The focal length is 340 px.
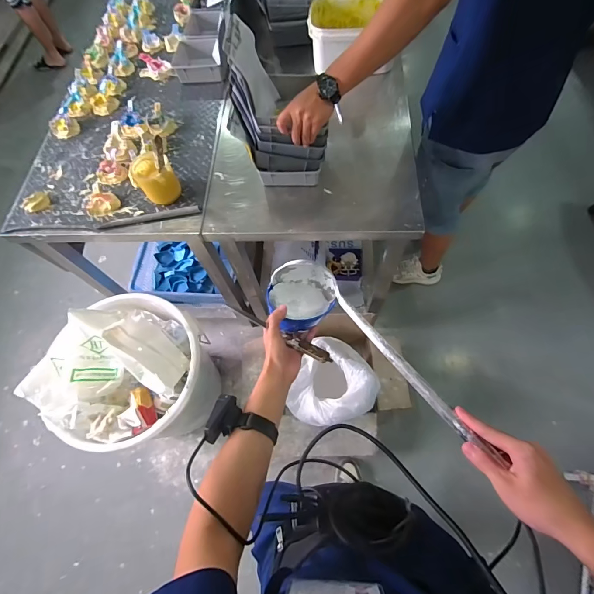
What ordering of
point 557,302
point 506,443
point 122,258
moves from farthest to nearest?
point 122,258 > point 557,302 > point 506,443

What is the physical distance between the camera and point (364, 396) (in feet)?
3.648

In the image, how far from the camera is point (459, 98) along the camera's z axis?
0.874 m

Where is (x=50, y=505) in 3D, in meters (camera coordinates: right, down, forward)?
(-1.001, 0.848, 1.371)

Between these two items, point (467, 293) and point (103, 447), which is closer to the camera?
point (103, 447)

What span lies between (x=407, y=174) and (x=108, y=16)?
53.76 inches

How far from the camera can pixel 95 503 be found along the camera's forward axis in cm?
138.3

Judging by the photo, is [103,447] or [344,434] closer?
[103,447]

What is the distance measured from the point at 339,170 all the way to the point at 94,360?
94.4 cm

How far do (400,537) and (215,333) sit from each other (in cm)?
133.7

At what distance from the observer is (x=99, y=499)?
138.9cm

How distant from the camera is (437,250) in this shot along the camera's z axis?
63.53 inches

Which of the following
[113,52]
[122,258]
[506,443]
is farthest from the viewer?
[122,258]

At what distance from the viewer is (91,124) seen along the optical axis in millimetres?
1125

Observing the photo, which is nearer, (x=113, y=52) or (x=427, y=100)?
(x=427, y=100)

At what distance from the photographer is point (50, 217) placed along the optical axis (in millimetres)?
961

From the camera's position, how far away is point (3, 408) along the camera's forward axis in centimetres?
153.4

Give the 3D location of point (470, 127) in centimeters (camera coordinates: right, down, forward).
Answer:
(47.8, -46.9, 93.3)

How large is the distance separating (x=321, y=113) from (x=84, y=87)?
95.7 centimetres

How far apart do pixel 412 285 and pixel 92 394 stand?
4.842 feet

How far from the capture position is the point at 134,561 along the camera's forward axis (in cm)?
130.7

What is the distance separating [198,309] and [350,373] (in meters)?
0.776

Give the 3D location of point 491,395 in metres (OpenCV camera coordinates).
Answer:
(0.904, 0.457, 1.574)
